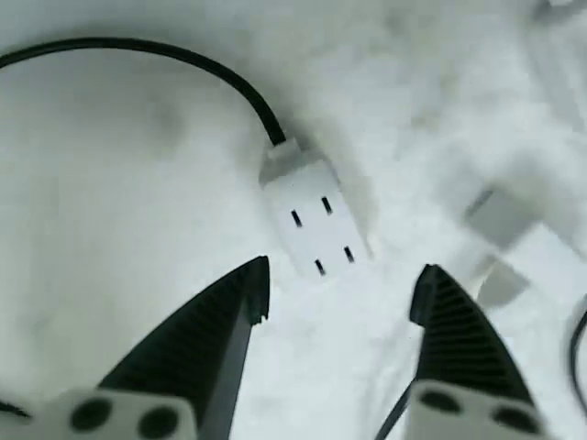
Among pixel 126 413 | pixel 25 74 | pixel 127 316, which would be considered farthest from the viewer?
pixel 127 316

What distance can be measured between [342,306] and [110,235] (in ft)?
0.331

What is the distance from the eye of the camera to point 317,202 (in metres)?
0.156

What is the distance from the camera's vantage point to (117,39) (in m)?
0.136

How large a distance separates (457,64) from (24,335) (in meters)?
0.203

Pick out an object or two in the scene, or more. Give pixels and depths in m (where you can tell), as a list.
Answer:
- black cord [138, 45]
- white outlet socket [317, 221]: 0.159 m

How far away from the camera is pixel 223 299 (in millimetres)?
112

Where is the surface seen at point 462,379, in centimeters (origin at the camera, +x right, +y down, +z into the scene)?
(3.2, 3.1, 8.2)

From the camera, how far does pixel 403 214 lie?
17.1cm

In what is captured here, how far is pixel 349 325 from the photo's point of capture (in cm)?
18.9

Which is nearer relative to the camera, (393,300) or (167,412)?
(167,412)

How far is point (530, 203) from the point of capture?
17.6 centimetres

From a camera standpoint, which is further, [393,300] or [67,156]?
[393,300]

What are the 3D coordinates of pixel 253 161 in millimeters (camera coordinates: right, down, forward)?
(-18, -22, 157)

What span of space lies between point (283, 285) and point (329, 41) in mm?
98

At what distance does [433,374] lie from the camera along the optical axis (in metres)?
0.085

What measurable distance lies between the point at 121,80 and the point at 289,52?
0.190 ft

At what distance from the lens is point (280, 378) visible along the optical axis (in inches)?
7.71
